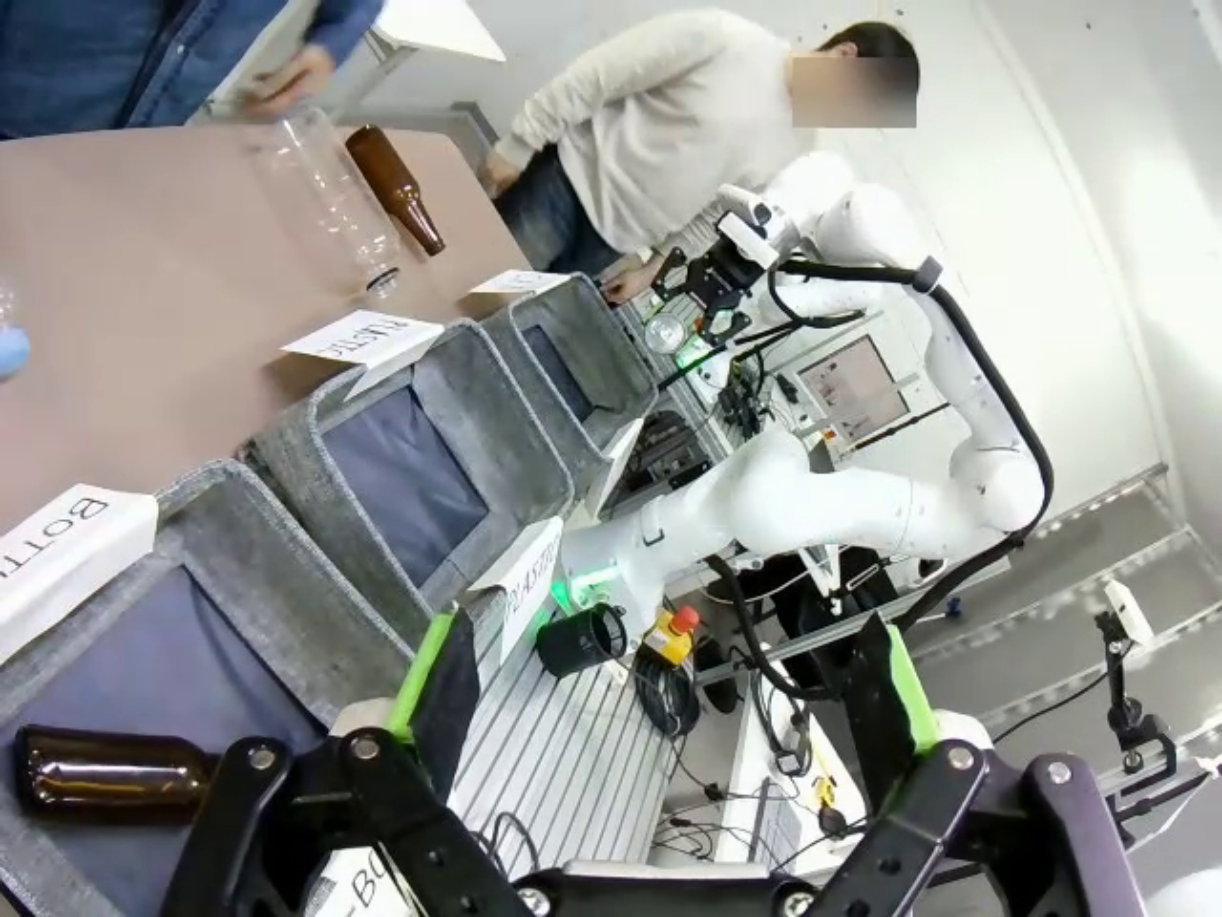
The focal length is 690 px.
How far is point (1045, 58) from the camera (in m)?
2.125
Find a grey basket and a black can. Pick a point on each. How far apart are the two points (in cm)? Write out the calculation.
Grey basket: at (592, 367), depth ~ 103.0 cm
Black can: at (587, 639), depth ~ 93.0 cm
Offset in the image plane ~ 39.0 cm
Depth offset = 103.0 - 93.0 = 10.0 cm
Total distance = sqrt(offset in the image plane**2 + depth offset**2) = sqrt(39.0**2 + 10.0**2) = 40.3 cm
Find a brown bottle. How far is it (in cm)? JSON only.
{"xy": [79, 774], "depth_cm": 26.0}
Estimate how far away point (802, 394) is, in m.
2.731
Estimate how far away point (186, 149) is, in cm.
55.4
